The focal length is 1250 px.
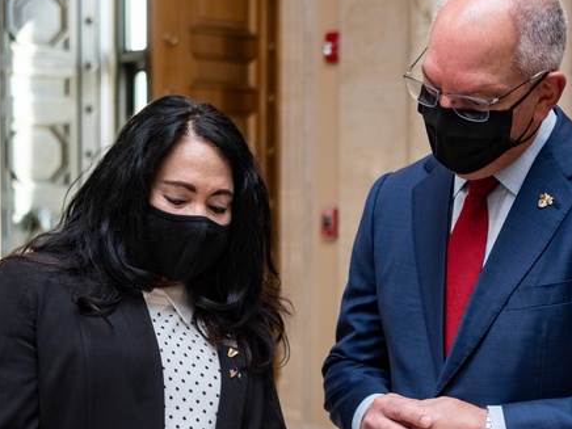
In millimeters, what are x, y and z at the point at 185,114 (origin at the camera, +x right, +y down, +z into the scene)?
(-179, -178, 2269)

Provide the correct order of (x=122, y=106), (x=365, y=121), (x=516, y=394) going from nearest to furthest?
1. (x=516, y=394)
2. (x=365, y=121)
3. (x=122, y=106)

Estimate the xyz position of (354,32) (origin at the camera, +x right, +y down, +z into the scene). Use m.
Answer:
(0.34, -0.91, 6.28)

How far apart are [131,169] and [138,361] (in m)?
0.34

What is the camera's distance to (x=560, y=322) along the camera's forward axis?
2059 mm

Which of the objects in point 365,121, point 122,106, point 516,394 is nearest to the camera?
point 516,394

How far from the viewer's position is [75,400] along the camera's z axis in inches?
83.1

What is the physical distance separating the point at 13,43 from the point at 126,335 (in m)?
6.32

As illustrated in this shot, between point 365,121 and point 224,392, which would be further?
point 365,121

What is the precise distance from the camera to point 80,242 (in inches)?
88.9

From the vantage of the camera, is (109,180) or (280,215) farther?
(280,215)

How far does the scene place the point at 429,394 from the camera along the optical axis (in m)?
2.16

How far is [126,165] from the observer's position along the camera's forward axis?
2.23 meters

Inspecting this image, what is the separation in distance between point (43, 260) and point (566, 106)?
350 centimetres

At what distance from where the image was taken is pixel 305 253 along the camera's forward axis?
661 cm

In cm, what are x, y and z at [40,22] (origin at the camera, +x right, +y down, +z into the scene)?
(-159, -124, 828)

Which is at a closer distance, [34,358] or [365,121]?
[34,358]

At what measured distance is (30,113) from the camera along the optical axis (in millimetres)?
8283

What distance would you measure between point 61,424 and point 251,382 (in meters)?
0.35

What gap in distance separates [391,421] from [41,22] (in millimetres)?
6656

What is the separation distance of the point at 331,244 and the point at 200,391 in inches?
171

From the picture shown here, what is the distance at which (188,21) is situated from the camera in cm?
739

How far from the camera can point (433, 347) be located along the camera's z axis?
217 centimetres
